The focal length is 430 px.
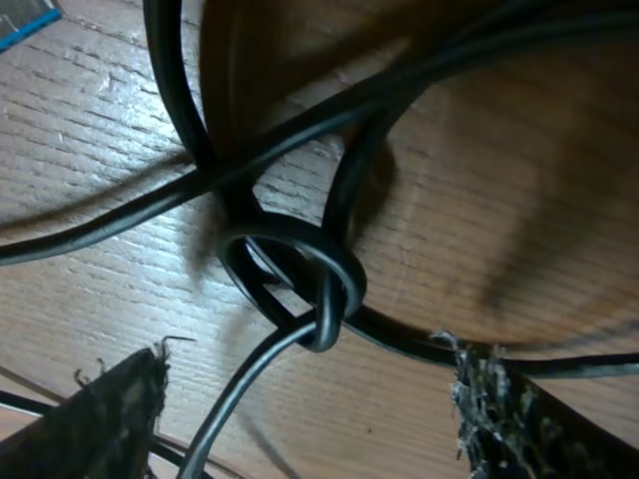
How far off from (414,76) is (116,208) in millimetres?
60

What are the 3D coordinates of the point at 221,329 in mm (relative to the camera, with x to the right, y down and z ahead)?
(-27, 24, 117)

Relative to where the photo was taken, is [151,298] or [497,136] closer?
[497,136]

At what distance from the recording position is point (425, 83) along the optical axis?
6.6cm

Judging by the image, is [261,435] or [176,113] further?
[261,435]

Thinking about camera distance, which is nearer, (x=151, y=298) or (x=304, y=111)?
(x=304, y=111)

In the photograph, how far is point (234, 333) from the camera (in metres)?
0.118

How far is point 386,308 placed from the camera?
10.8 cm

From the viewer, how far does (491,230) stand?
0.091m

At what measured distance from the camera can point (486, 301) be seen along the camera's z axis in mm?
105

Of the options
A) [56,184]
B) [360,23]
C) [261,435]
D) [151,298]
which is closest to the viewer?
[360,23]

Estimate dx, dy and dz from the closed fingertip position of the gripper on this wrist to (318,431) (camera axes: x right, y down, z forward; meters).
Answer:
(0.004, 0.032, 0.054)

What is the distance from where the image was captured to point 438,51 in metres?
0.065

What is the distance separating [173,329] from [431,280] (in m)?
0.070

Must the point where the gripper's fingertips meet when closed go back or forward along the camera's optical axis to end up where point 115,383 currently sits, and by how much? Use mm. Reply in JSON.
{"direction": "back", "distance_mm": 19}

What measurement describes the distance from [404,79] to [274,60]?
22 mm

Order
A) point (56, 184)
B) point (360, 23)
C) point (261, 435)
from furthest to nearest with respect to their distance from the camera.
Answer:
point (261, 435)
point (56, 184)
point (360, 23)

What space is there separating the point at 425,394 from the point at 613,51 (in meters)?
0.099

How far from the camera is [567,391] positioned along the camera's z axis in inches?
4.96

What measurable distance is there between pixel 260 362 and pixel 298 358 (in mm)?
24

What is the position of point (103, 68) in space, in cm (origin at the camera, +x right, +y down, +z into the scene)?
(-3.8, -3.0, 7.3)

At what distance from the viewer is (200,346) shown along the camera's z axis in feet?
0.400

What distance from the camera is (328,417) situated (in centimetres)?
14.2

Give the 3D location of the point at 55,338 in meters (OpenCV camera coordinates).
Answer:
(-0.078, 0.029, 0.124)

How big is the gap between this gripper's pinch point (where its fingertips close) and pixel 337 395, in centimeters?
4.3

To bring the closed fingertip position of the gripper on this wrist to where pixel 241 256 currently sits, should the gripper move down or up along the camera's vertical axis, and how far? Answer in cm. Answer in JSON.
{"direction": "up", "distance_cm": 3.1}
